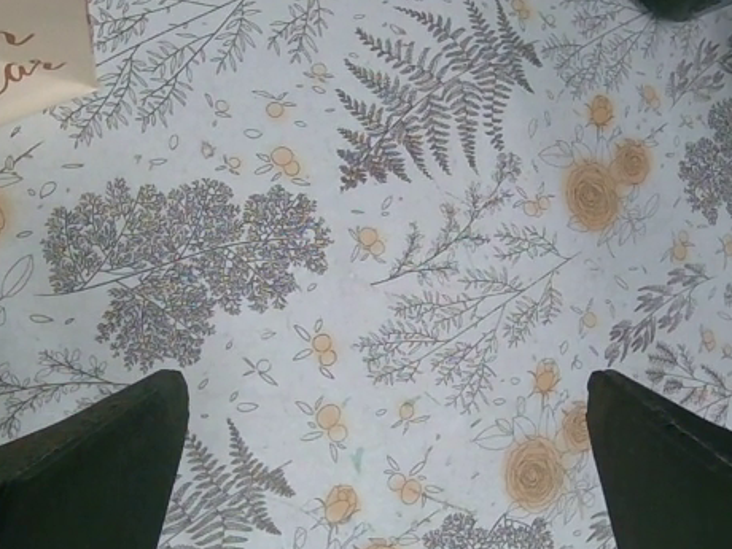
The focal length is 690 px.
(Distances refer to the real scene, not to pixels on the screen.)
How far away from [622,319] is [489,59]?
0.588 ft

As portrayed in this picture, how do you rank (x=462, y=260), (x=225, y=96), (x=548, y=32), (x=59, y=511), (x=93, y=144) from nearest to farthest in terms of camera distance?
(x=59, y=511) → (x=93, y=144) → (x=225, y=96) → (x=462, y=260) → (x=548, y=32)

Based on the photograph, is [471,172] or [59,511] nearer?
[59,511]

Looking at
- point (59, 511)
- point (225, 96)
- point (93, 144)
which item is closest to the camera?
point (59, 511)

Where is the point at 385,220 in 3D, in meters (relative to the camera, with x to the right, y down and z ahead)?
(0.011, -0.029, 0.369)

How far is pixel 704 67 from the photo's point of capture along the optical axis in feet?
1.549

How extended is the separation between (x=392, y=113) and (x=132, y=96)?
0.439 ft

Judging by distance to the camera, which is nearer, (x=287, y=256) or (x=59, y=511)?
(x=59, y=511)

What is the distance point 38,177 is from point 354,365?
17.1 centimetres

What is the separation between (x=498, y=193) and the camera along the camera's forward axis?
0.397 metres

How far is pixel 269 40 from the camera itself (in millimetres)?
356

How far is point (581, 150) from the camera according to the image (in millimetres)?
424

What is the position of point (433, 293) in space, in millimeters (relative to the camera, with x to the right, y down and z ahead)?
(38, 11, 374)

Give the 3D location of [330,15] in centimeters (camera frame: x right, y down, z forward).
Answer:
(-1.9, -13.9, 37.1)

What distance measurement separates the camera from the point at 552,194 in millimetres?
412

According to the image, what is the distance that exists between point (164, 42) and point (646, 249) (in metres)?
0.311

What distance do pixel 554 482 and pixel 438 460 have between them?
7.8 centimetres

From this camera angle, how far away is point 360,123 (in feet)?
1.215

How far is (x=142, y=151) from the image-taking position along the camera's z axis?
1.074 ft

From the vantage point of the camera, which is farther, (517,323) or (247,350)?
(517,323)

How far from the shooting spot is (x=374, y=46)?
378mm

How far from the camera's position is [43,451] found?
0.098m

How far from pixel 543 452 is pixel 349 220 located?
0.174m
